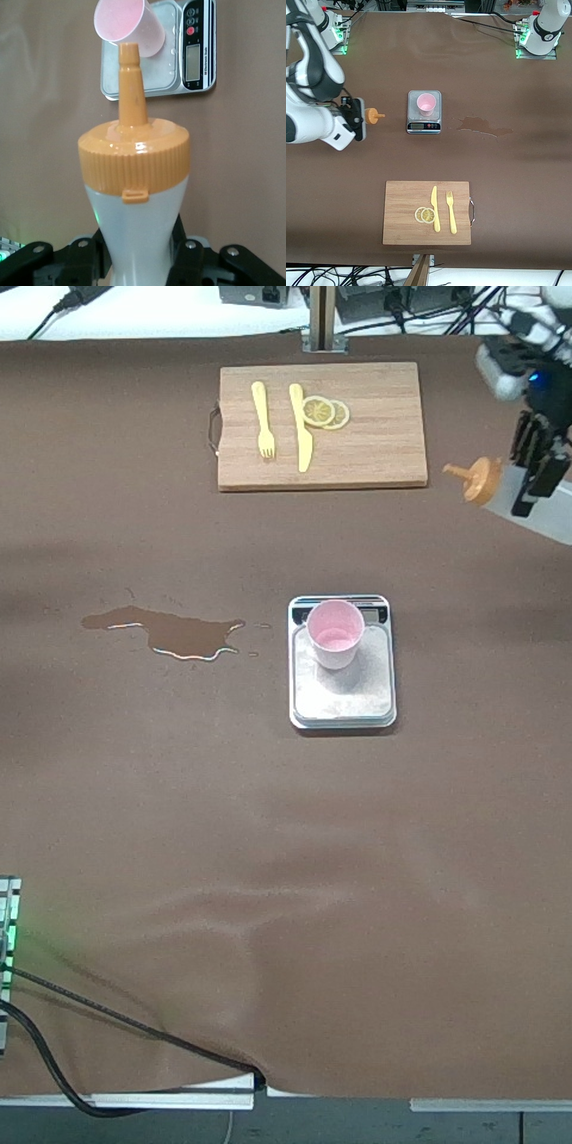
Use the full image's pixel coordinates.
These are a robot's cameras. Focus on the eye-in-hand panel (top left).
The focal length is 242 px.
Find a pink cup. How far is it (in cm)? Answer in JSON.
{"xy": [127, 21], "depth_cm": 30.1}
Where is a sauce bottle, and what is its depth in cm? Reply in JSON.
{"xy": [134, 167], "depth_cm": 9.2}
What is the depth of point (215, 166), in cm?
35.9
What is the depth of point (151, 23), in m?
0.32
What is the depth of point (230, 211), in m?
0.34
